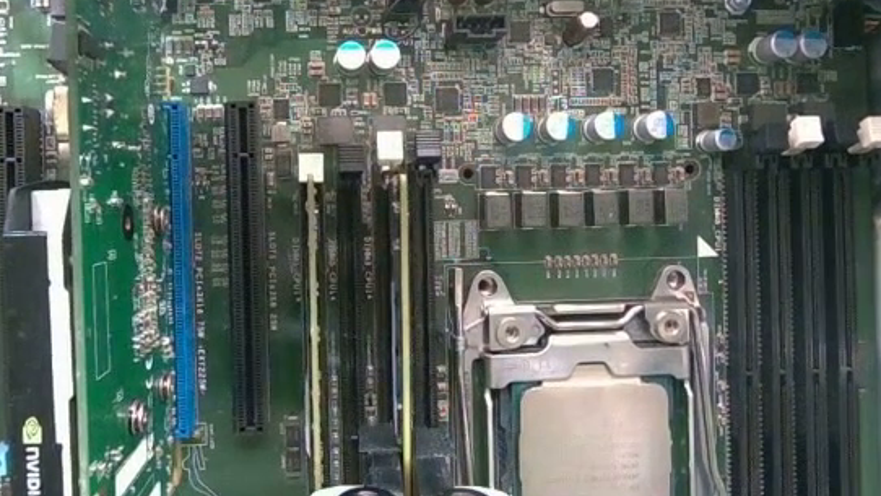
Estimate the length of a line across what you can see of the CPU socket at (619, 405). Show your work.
Actual size ≈ 7.6 cm
Edges: (456, 408), (712, 404)
Size in pixels = √((712 - 456)² + (408 - 404)²) = 256 px
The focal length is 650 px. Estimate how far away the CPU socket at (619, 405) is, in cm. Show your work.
Depth = focal length · actual size / size in pixels = 650 · 7.6 / 256 = 19.3 cm
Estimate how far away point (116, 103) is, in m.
0.128
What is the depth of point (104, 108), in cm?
12.2
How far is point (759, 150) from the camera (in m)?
0.173
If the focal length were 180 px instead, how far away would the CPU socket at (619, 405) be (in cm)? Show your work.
Depth = focal length · actual size / size in pixels = 180 · 7.6 / 256 = 5.3 cm
